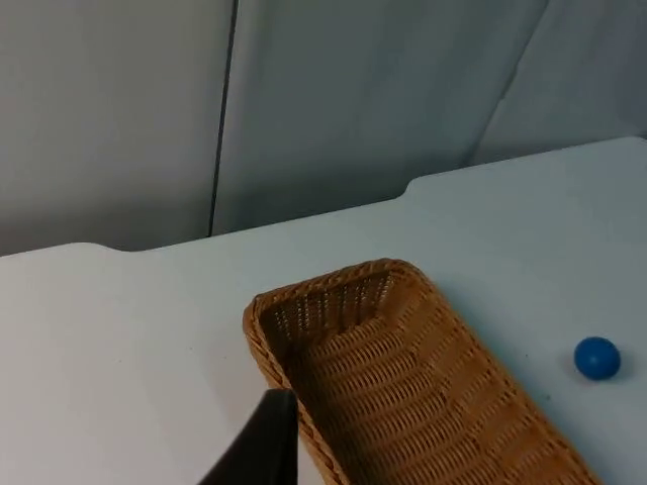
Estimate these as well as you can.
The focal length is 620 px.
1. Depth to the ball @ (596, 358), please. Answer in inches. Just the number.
24.7
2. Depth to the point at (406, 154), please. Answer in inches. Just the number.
32.5
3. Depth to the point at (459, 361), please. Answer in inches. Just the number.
22.2
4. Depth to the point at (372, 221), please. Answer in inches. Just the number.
29.9
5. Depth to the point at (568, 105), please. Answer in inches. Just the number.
36.4
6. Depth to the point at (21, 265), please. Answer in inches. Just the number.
23.7
